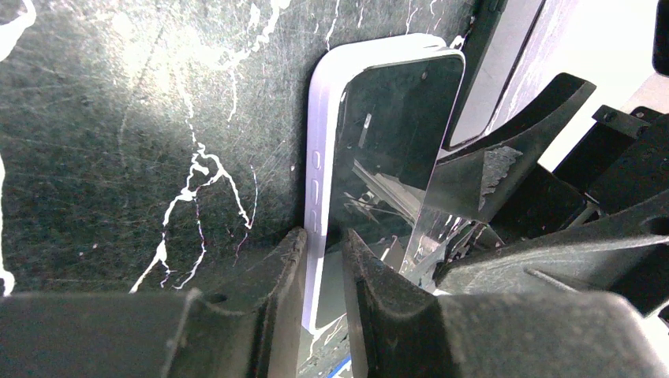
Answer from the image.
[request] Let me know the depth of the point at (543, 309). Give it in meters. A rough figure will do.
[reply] 0.03 meters
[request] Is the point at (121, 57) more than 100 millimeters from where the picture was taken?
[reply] no
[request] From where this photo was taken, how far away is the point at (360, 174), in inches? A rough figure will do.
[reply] 5 inches
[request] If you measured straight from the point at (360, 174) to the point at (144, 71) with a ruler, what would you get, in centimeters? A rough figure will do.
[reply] 8 centimeters
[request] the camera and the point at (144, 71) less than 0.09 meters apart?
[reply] yes
